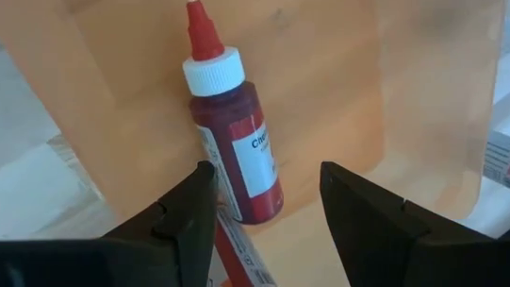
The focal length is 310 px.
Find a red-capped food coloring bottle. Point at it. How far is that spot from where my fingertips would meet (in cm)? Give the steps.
Where the fingertips would meet: pixel (269, 171), depth ~ 10.9 cm
Red-capped food coloring bottle: pixel (224, 102), depth ~ 14.0 cm
Forward = object depth - fingertip depth = 14.0 - 10.9 = 3.1 cm
Right of the fingertips ~ -1.7 cm
Down from the fingertips ~ -2.6 cm
Total distance = sqrt(forward**2 + right**2 + down**2) = sqrt(3.1**2 + (-1.7)**2 + (-2.6)**2) = 4.4 cm
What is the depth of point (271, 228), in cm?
23.2
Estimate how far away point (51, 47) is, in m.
0.136
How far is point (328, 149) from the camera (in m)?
0.224
